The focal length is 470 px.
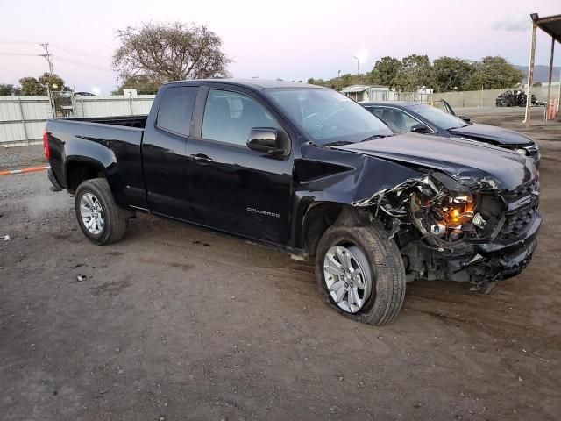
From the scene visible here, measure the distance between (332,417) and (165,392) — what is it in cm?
105

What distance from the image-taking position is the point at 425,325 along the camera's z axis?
3736mm

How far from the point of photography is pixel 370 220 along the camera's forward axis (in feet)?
11.9

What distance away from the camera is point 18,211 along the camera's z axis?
24.6 ft

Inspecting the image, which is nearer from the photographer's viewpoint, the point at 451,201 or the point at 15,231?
the point at 451,201

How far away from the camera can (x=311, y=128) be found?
4.10m

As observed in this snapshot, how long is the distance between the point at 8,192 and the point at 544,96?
2355 inches

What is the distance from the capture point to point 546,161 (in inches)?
444

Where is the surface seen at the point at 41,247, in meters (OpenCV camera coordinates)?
(-2.94, 0.46, 5.76)

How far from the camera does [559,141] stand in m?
15.3

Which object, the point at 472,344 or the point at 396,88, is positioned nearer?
the point at 472,344

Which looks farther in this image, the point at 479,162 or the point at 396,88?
the point at 396,88

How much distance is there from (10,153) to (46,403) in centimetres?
1648

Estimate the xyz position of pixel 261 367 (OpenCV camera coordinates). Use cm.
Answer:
(-13, 107, 319)

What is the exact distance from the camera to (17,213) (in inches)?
292

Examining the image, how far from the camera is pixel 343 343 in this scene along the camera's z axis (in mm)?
3490

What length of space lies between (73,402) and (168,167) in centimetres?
251

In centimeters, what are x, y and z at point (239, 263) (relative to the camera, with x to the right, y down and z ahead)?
(-44, 57, 508)

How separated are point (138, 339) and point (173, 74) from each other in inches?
1613

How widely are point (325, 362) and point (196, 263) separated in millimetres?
2279

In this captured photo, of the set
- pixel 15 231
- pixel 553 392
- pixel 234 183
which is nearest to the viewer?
pixel 553 392

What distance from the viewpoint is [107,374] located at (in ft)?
10.3

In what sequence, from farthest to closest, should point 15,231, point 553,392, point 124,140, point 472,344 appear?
1. point 15,231
2. point 124,140
3. point 472,344
4. point 553,392
